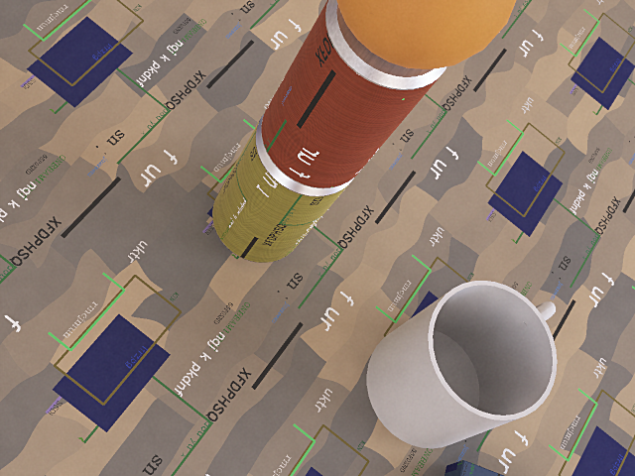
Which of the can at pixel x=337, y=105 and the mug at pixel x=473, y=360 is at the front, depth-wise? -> Of the mug at pixel x=473, y=360 and the can at pixel x=337, y=105, the one nearer the lens is the can.
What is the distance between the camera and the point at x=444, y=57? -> The camera sees the point at x=444, y=57 at a depth of 400 millimetres.
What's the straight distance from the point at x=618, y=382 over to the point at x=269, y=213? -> The straight-line distance between the point at x=618, y=382 and the point at x=269, y=213 is 316 millimetres.
